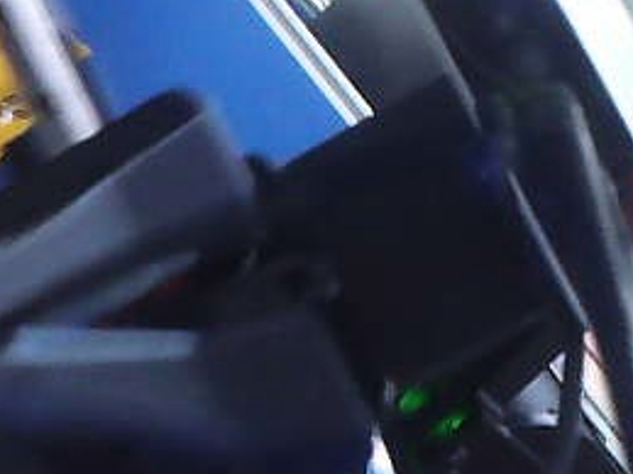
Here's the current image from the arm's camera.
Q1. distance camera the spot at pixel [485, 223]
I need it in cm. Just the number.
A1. 19.7

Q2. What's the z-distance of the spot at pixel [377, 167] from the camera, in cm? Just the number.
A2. 20.2

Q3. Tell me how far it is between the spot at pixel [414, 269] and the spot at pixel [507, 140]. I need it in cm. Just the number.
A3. 3.5

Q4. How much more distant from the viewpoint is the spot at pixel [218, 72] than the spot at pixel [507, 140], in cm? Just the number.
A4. 73.6

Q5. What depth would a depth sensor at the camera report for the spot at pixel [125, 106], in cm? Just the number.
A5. 93.2

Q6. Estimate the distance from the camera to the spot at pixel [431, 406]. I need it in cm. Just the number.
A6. 29.7

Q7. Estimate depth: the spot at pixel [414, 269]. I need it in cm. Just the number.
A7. 20.4

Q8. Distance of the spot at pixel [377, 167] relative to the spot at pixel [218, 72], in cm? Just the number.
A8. 73.0

